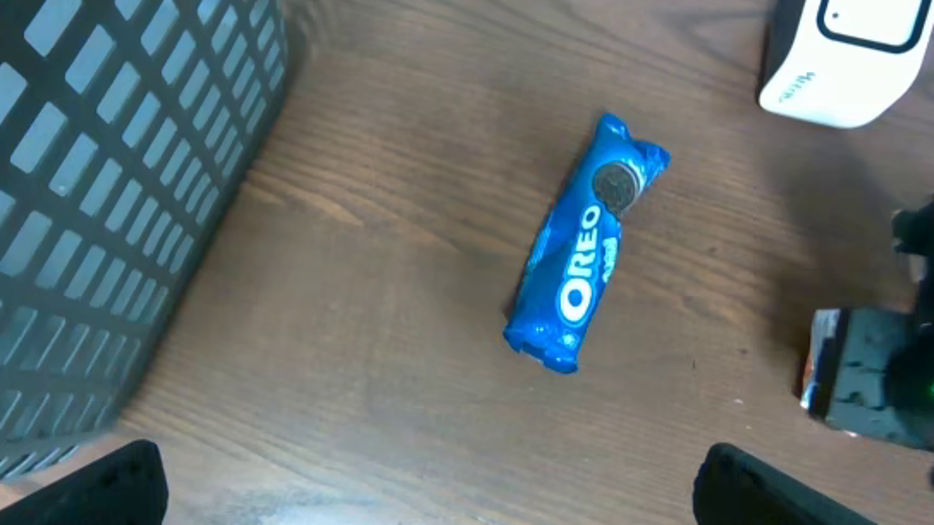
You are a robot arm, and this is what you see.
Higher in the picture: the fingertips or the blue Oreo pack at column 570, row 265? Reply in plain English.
The blue Oreo pack at column 570, row 265 is higher in the picture.
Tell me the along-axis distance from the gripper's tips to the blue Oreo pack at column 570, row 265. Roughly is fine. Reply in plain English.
278 millimetres ahead.
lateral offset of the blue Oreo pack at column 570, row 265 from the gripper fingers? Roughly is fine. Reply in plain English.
For the blue Oreo pack at column 570, row 265: 98 millimetres to the right.
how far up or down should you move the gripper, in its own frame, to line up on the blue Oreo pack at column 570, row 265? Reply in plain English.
The up/down offset of the blue Oreo pack at column 570, row 265 from the tool axis, in the tool frame, is 90 millimetres down.
